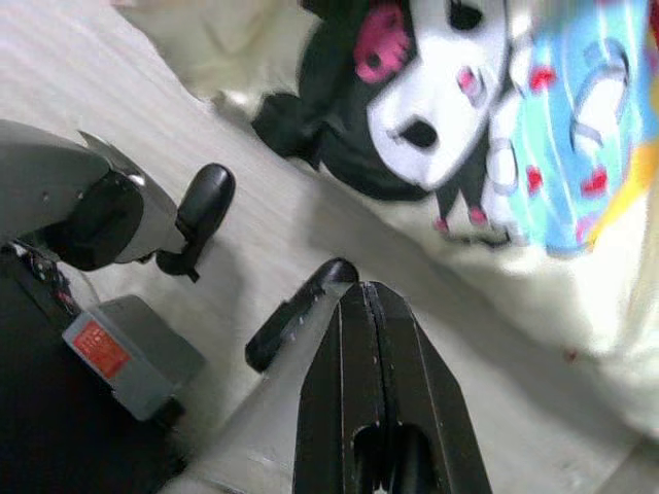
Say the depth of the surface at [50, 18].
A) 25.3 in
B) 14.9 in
A
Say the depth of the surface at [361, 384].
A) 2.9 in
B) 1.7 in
A
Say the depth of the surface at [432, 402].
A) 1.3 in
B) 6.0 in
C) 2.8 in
C
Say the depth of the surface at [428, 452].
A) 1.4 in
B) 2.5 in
B
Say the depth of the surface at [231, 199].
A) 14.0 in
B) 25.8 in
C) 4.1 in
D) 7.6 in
B
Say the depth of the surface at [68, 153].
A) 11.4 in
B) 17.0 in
A
